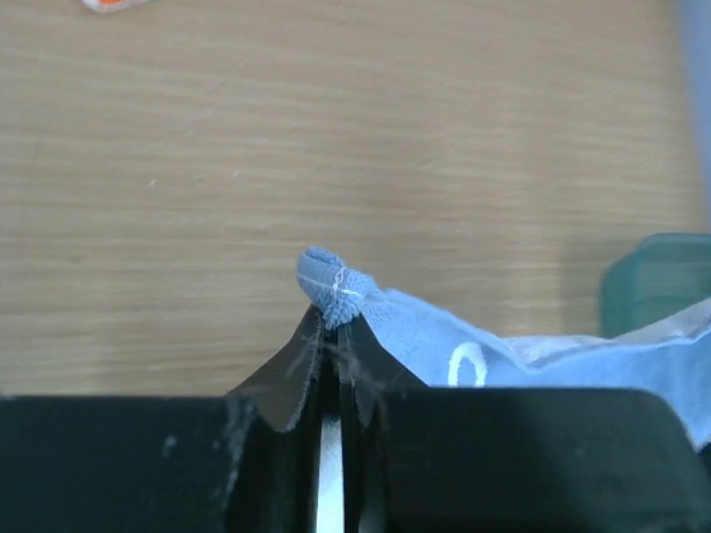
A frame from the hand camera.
Which sits in front relative to the camera, the point at (265, 253) or the point at (590, 274)? The point at (265, 253)
Which sits in front relative to the camera, the point at (487, 293) or the point at (262, 260)? The point at (262, 260)
what is distance of the point at (192, 64) to the camera
Use cm. Round it. ~52 centimetres
I want to know how far the point at (12, 3) is from the camera. Use cm. Round it. ~46 centimetres
How far is the point at (351, 200) located from the point at (262, 260)? Use cm. Round it. ~12 centimetres
What distance separates the point at (192, 64) from the point at (265, 253)? Use cm. Round it. ~21 centimetres
Compute the depth of the point at (351, 200) in camera coordinates. Use cm. Round it. ~56 centimetres
